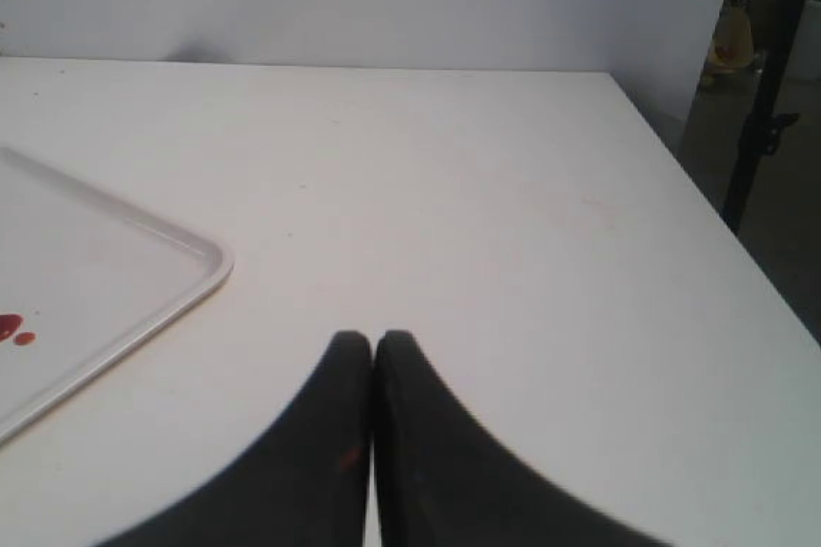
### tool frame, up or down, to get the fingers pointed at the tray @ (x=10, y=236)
down

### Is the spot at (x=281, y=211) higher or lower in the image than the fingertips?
higher

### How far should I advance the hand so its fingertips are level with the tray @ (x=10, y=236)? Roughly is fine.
0.31 meters

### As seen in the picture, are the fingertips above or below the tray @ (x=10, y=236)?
below

